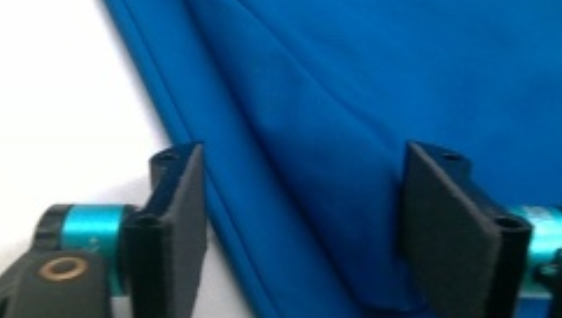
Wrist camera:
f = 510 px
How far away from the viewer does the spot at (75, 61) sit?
127 millimetres

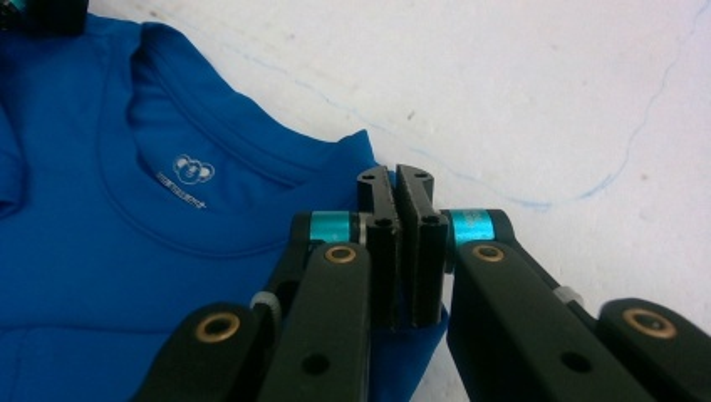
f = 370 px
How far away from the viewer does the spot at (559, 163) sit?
133 millimetres

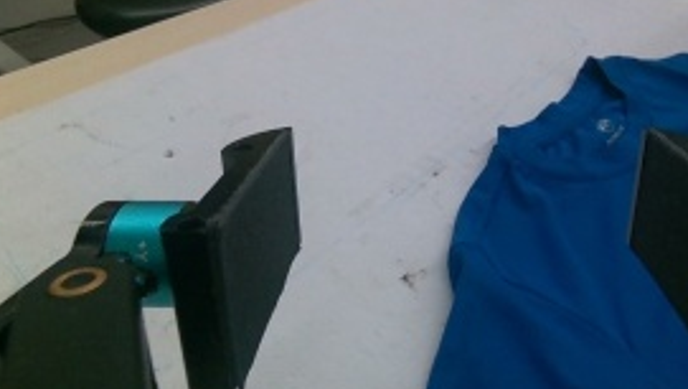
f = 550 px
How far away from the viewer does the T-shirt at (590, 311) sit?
241 millimetres

